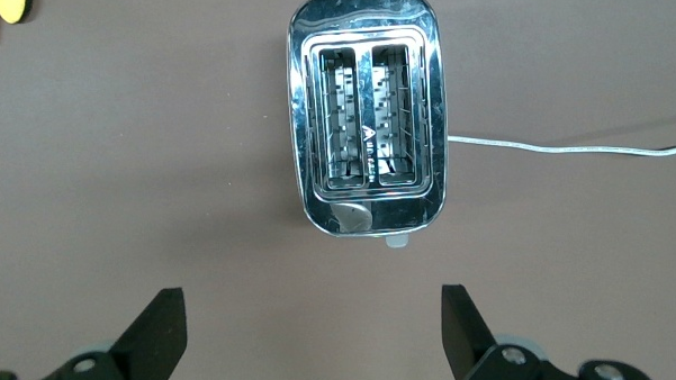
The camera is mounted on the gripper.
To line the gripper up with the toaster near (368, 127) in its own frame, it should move 1.5 in to the right and 1.4 in up.
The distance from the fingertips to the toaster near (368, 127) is 11.1 in.
